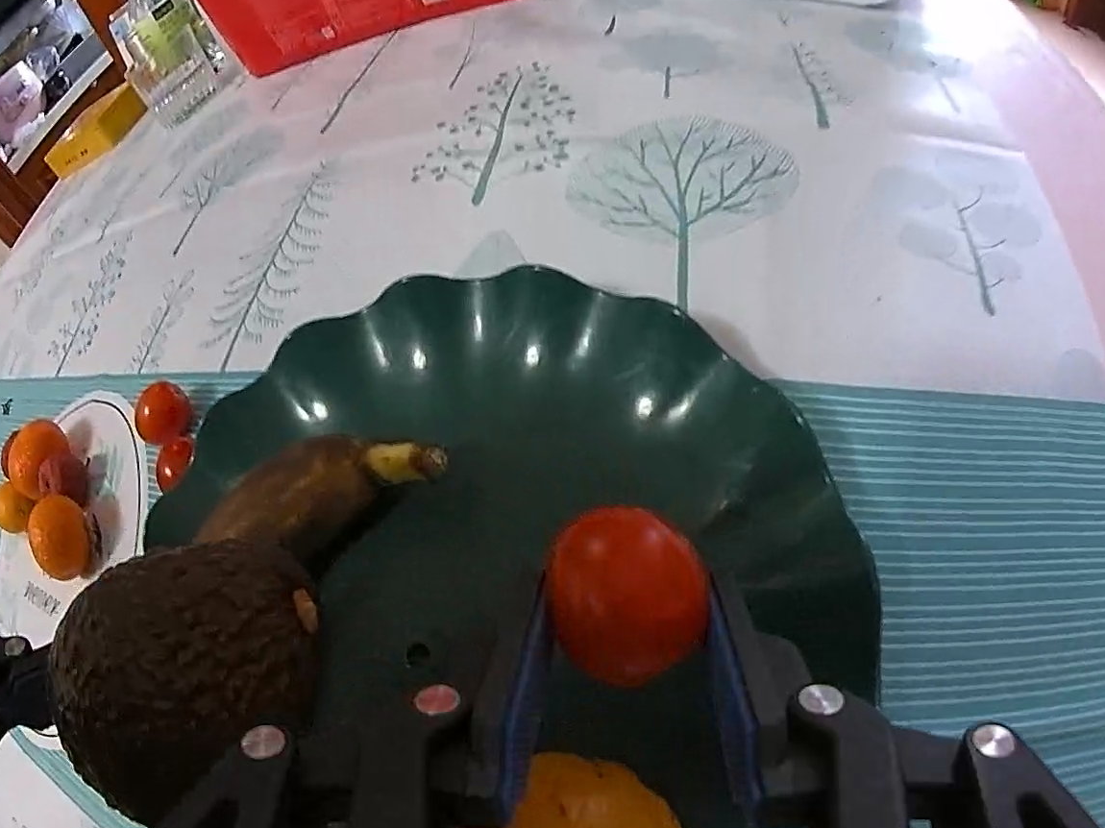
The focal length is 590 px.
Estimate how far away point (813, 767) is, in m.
0.070
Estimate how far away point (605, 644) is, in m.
0.104
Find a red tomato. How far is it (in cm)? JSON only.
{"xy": [626, 587], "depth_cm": 10.4}
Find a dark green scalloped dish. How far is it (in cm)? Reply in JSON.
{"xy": [562, 396], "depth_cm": 17.8}
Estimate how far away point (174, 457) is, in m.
0.182
